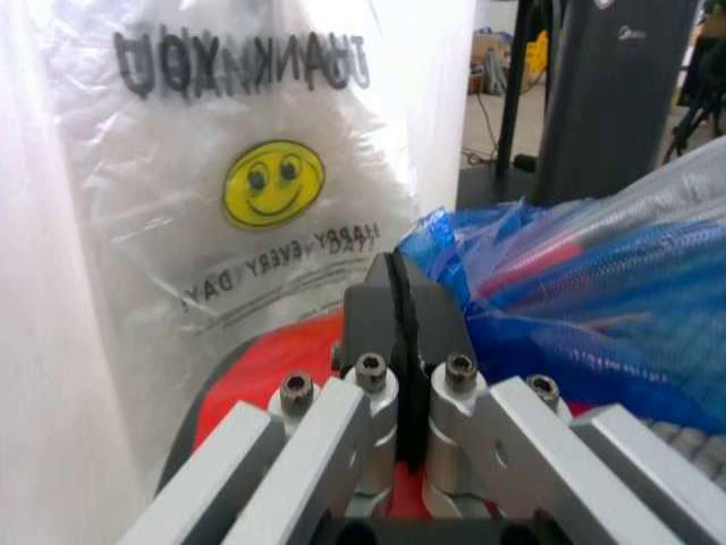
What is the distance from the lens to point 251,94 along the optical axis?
33.5 cm

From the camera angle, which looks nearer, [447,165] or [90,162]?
[90,162]

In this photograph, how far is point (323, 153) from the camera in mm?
381

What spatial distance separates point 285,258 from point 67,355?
19.4 centimetres

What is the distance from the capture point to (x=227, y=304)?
34.5 cm

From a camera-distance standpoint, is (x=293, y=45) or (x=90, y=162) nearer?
(x=90, y=162)

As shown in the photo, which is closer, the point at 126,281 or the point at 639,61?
the point at 126,281

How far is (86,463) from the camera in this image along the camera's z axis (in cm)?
32.6

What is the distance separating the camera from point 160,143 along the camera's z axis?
283 millimetres

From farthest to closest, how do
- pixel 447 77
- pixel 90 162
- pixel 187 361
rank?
pixel 447 77
pixel 187 361
pixel 90 162

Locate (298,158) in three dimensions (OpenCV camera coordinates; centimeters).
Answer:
(-6.3, -8.8, 37.7)

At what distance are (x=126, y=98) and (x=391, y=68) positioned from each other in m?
0.26

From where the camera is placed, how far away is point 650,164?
73.3 centimetres

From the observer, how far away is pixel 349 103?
371mm

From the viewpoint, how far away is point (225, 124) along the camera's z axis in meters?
0.32

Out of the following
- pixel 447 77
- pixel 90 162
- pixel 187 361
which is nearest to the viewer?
pixel 90 162

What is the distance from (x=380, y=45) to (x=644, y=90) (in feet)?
1.95

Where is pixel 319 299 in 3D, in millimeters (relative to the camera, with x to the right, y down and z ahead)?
(-47, 22, 417)

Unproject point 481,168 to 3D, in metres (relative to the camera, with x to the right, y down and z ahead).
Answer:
(0.538, -0.348, 1.639)

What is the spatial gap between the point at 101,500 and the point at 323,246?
0.28 metres

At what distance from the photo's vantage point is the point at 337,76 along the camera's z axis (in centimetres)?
36.0

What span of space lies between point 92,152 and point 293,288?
198 millimetres

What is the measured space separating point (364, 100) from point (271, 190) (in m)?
0.12
